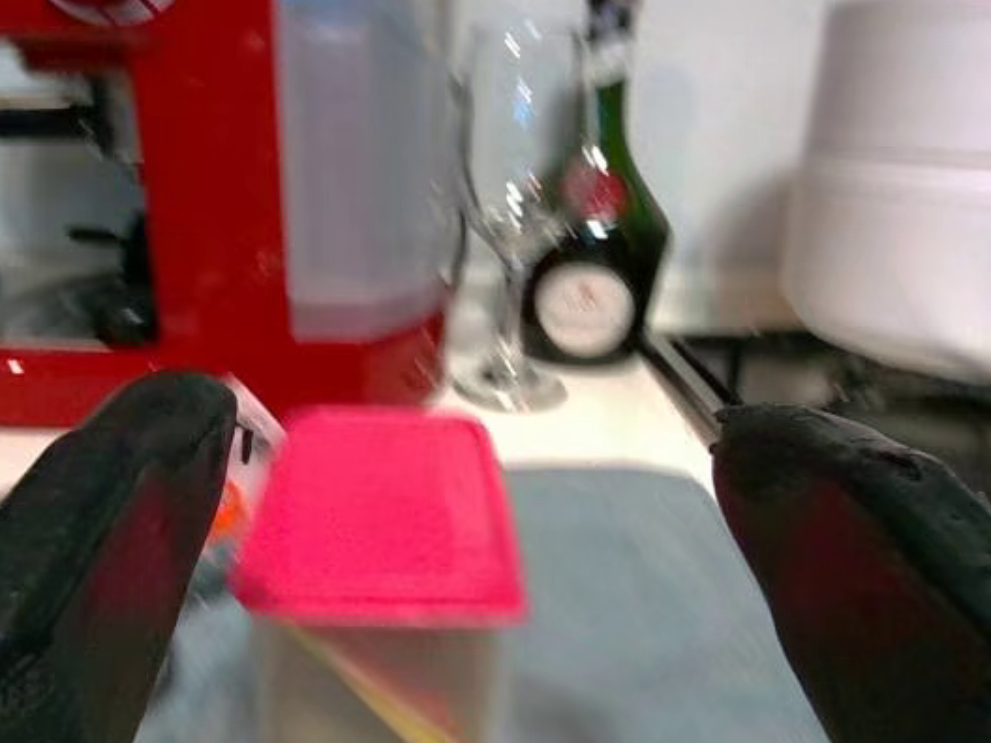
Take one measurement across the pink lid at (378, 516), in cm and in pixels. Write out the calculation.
Physical size ~ 5.9 cm
Edge pixels: (255, 514), (510, 519)
Apparent size = sqrt((510 - 255)**2 + (519 - 514)**2) = 255 px
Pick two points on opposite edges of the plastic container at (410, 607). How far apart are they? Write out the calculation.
Physical size ~ 5.4 cm
Edge pixels: (248, 607), (524, 607)
Apparent size = 524 - 248 = 276 px
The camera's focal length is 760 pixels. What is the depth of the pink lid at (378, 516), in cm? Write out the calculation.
Depth = focal length * physical size / apparent size = 760 * 5.9 / 255 = 17.6 cm
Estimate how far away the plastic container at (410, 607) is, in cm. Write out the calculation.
Depth = focal length * physical size / apparent size = 760 * 5.4 / 276 = 14.9 cm
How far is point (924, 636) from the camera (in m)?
0.06
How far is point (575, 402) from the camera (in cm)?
43.1
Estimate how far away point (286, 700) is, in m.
0.16
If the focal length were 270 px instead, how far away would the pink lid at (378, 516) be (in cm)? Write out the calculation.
Depth = focal length * physical size / apparent size = 270 * 5.9 / 255 = 6.2 cm
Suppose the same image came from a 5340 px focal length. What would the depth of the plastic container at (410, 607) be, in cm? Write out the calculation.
Depth = focal length * physical size / apparent size = 5340 * 5.4 / 276 = 104.5 cm
